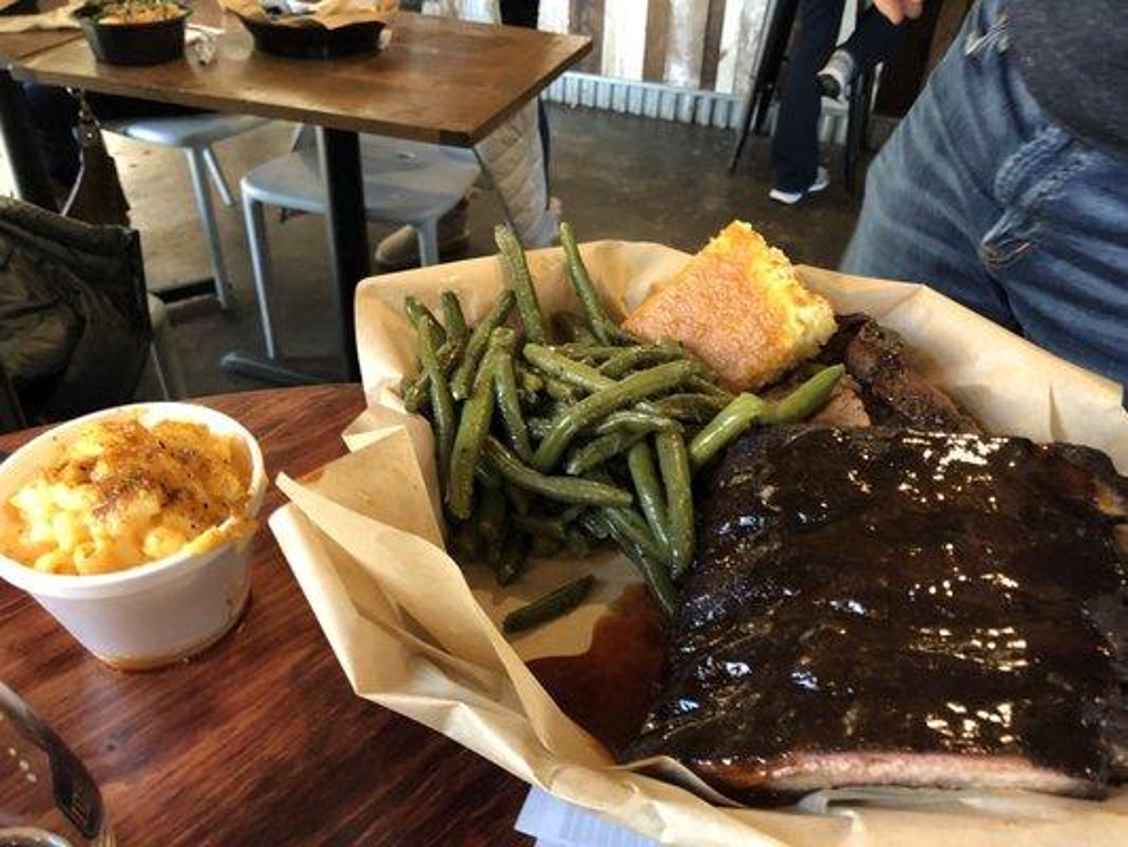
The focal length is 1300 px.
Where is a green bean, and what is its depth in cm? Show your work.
Location: (472, 437)
Endpoints: (453, 513), (498, 331)
Size in the image = √((498 − 453)² + (513 − 331)²) = 187 px
Actual size ≈ 6.4 cm
Depth = focal length × actual size / size in the image = 1300 × 6.4 / 187 = 44.5 cm
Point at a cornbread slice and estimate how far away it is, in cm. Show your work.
Location: (739, 310)
Endpoints: (650, 295), (834, 327)
Size in the image = √((834 − 650)² + (327 − 295)²) = 187 px
Actual size ≈ 7.1 cm
Depth = focal length × actual size / size in the image = 1300 × 7.1 / 187 = 49.4 cm
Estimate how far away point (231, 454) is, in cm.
40.3
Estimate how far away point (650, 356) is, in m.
0.478
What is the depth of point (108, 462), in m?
0.379
